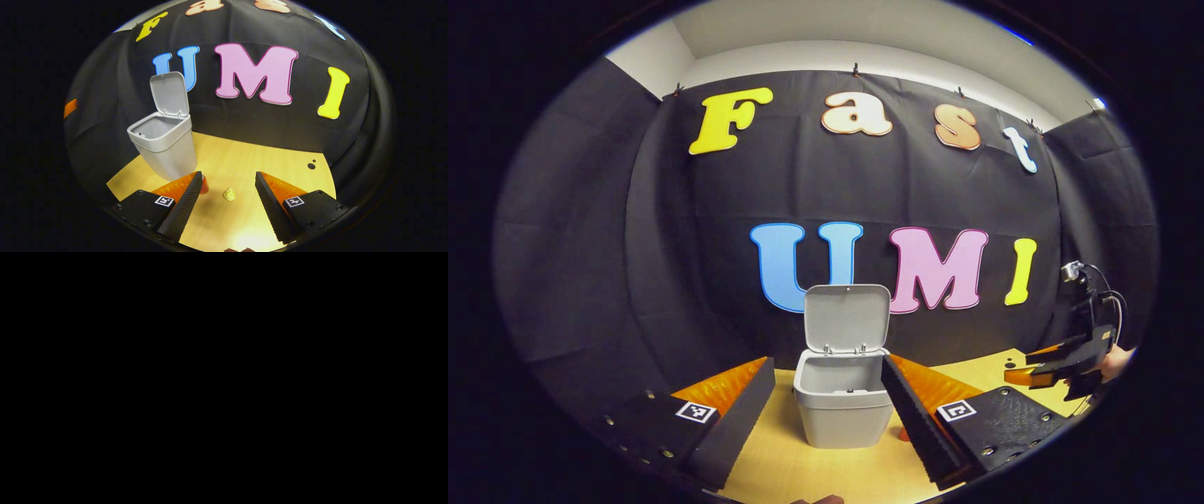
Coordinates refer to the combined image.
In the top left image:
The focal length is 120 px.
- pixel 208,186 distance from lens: 39 cm
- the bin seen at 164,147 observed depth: 29 cm
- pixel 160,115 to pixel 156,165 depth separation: 7 cm
